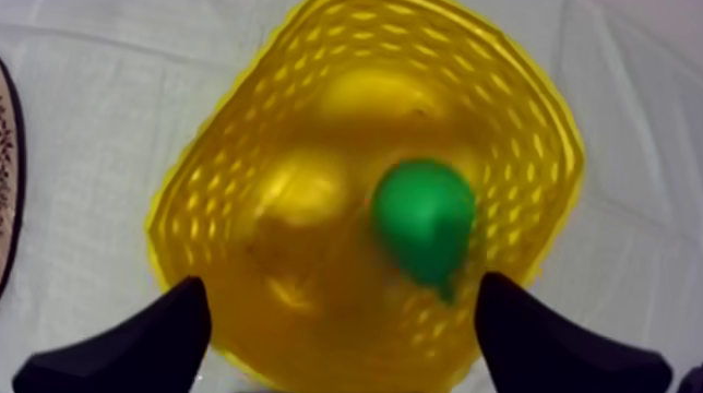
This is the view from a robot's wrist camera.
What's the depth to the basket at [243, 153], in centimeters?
23.6 cm
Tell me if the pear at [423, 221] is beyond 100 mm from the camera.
yes
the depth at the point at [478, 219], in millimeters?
273 mm
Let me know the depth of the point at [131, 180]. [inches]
11.1 in
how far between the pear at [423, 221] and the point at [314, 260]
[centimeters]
8.5 cm
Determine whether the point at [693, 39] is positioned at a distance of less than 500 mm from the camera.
yes
